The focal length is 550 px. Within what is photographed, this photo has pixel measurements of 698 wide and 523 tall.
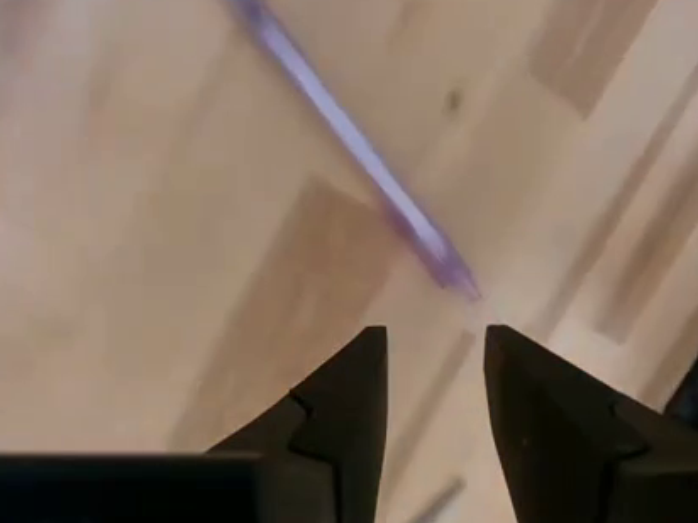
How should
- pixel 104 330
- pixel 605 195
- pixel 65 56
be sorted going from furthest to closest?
pixel 605 195 → pixel 104 330 → pixel 65 56

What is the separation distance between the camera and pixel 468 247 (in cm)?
22.3

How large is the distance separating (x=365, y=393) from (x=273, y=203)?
0.13m

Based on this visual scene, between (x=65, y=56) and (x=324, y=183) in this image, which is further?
(x=324, y=183)

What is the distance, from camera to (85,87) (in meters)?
0.17

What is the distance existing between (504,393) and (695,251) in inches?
8.91

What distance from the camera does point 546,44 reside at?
0.20m

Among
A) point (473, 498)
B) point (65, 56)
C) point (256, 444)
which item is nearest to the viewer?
point (256, 444)

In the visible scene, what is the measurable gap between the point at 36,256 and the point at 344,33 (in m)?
0.12

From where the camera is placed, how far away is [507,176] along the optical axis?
0.22 metres

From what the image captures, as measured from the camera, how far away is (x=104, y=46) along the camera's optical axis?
166mm

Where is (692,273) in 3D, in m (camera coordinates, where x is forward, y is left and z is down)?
(0.264, -0.174, 0.006)

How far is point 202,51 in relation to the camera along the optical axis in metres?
0.17

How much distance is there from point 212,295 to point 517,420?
13.7 centimetres

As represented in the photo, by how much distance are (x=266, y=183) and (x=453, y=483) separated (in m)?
0.17

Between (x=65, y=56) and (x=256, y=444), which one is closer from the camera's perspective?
(x=256, y=444)

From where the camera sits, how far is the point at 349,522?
0.07 meters

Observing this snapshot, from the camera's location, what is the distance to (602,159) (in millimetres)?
229

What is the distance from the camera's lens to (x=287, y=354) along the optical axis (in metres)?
0.21

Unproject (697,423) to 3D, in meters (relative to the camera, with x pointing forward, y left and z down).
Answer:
(0.275, -0.184, 0.086)

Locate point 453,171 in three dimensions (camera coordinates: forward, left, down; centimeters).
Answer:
(21.0, -4.1, -3.5)

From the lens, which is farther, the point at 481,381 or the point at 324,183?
the point at 481,381

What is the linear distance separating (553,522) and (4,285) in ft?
0.57
